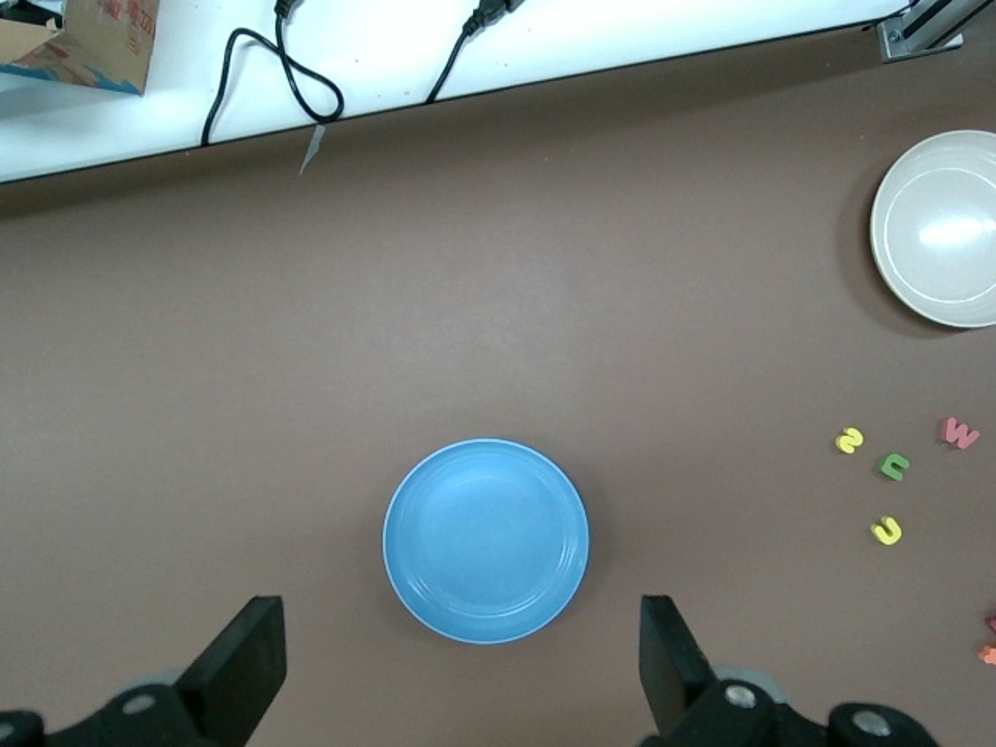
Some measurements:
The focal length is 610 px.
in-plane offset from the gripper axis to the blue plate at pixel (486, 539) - 0.7 cm left, 13.3 cm down
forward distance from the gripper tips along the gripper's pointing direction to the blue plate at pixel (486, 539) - 42.4 cm
